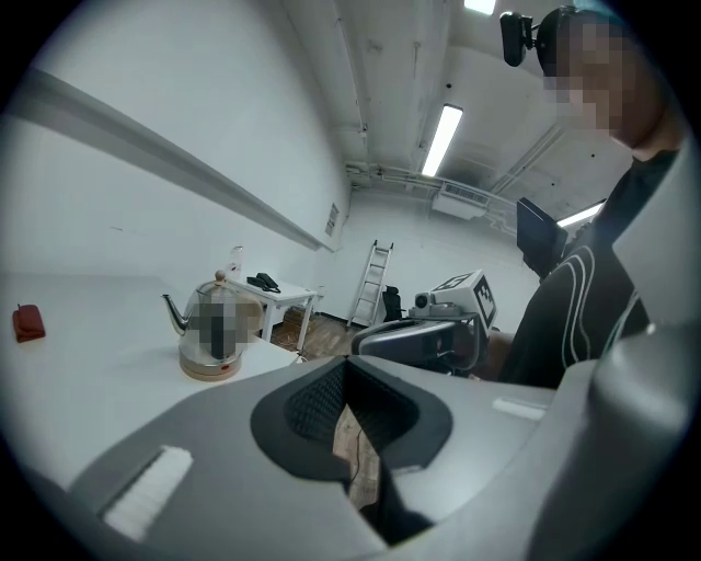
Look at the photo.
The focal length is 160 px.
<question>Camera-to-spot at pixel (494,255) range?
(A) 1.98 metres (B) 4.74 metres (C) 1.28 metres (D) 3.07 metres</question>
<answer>D</answer>
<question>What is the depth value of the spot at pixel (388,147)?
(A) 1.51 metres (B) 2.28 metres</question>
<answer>B</answer>
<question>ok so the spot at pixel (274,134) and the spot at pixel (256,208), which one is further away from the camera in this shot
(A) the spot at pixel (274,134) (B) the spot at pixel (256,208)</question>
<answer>B</answer>
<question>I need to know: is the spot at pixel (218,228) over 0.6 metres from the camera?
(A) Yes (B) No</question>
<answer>A</answer>
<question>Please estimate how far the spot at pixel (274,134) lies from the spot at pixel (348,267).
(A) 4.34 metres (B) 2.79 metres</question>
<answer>B</answer>
